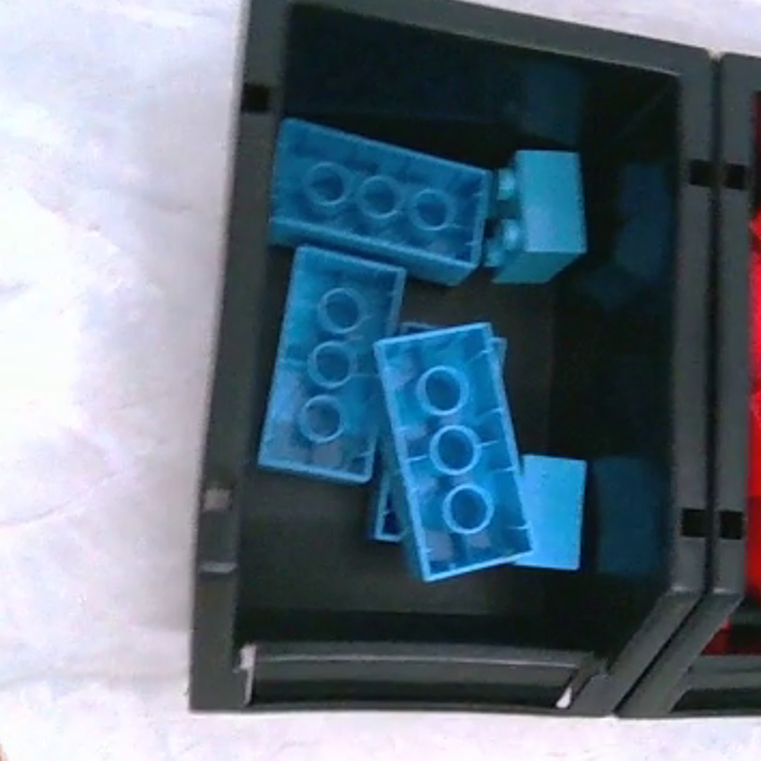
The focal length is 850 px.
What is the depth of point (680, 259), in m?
0.208
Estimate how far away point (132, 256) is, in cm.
25.6
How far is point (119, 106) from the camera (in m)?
0.259
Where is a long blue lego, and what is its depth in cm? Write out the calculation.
Location: (349, 192)
Edge pixels: (365, 254), (391, 147)
Apparent size = √((391 − 365)² + (254 − 147)²) = 110 px
Real size ≈ 3.4 cm
Depth = focal length × real size ÷ apparent size = 850 × 3.4 ÷ 110 = 26.3 cm
